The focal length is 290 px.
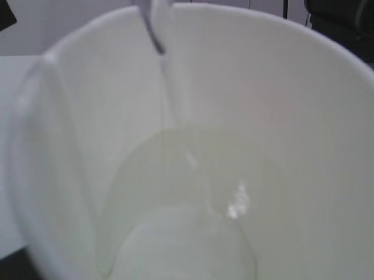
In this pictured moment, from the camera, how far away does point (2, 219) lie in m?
0.278
